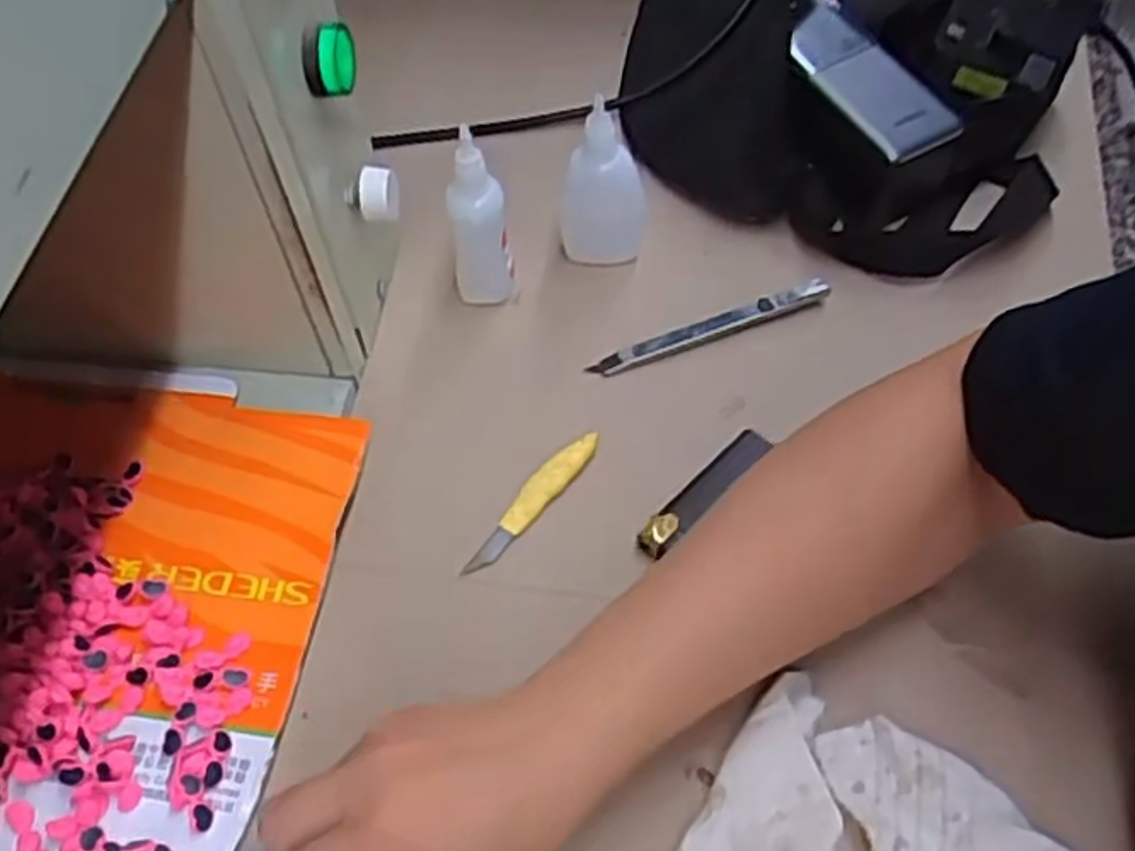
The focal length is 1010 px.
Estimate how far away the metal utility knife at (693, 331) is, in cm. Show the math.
Edge pixels: (587, 372), (830, 288)
Physical size across the view ≈ 13.2 cm
Apparent size = √((830 - 587)² + (372 - 288)²) = 257 px
Depth = focal length · physical size / apparent size = 1010 · 13.2 / 257 = 51.9 cm
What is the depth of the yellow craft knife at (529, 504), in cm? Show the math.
Edge pixels: (596, 433), (459, 573)
Physical size across the view ≈ 9.1 cm
Apparent size = √((596 - 459)² + (573 - 433)²) = 196 px
Depth = focal length · physical size / apparent size = 1010 · 9.1 / 196 = 46.9 cm
